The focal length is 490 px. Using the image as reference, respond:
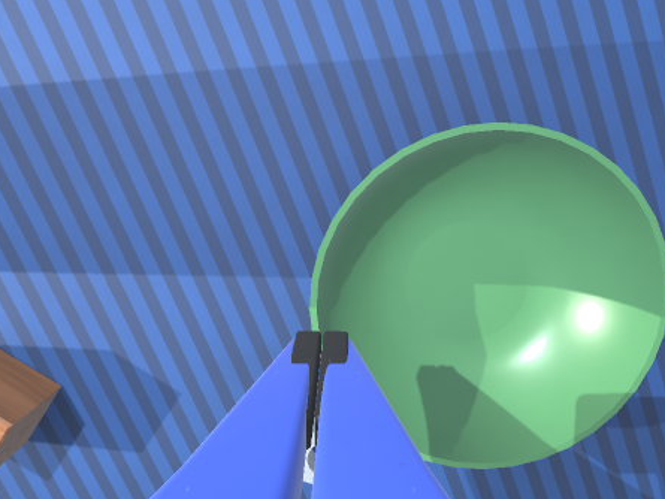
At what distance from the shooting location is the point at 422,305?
255 mm

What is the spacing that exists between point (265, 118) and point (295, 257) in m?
0.071

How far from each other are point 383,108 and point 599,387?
169 mm

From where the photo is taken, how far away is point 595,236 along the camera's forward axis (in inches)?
8.95

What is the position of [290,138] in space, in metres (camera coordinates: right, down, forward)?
(-0.021, -0.055, 0.245)

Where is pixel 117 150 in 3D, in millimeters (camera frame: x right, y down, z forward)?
(-107, -50, 249)

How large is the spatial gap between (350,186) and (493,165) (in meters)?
0.070

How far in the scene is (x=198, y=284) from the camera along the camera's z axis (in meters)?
0.261

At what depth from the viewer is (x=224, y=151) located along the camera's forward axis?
0.247 metres

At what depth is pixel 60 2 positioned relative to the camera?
0.777ft

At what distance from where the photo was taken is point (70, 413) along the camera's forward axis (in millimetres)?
278

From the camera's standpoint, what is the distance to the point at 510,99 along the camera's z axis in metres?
0.237

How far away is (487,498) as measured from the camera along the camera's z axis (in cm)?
28.0

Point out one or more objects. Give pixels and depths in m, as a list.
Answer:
- block (2, 410): 0.239 m
- bowl (496, 290): 0.252 m

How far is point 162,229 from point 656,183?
0.253 metres
